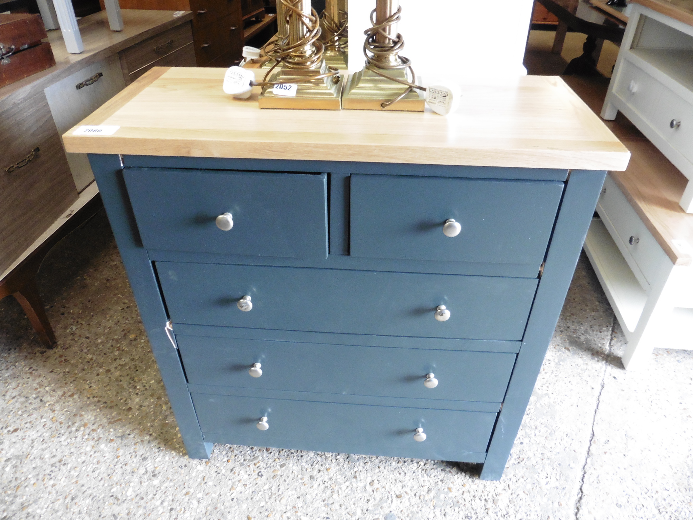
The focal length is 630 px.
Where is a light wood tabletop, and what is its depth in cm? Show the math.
Location: (354, 134)
Edge pixels: (71, 130), (616, 138)
Span in the image = √((616 − 71)² + (138 − 130)²) = 545 px
True span ≈ 83.6 cm
Depth = focal length × true span ÷ span in the image = 630 × 83.6 ÷ 545 = 96.6 cm
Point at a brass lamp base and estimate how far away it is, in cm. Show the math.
Location: (304, 91)
Edge pixels: (261, 93), (341, 91)
Span in the image = √((341 − 261)² + (93 − 91)²) = 80 px
True span ≈ 13.1 cm
Depth = focal length × true span ÷ span in the image = 630 × 13.1 ÷ 80 = 103.2 cm
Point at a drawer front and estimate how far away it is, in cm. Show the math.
Location: (347, 301)
Edge pixels: (164, 293), (527, 309)
Span in the image = √((527 − 164)² + (309 − 293)²) = 363 px
True span ≈ 62.9 cm
Depth = focal length × true span ÷ span in the image = 630 × 62.9 ÷ 363 = 109.2 cm
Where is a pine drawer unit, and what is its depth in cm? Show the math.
Location: (351, 259)
Edge pixels: (118, 242), (571, 272)
Span in the image = √((571 − 118)² + (272 − 242)²) = 454 px
True span ≈ 75.4 cm
Depth = focal length × true span ÷ span in the image = 630 × 75.4 ÷ 454 = 104.6 cm
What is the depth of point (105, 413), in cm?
153.9
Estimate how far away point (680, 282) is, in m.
1.48
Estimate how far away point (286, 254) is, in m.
1.03
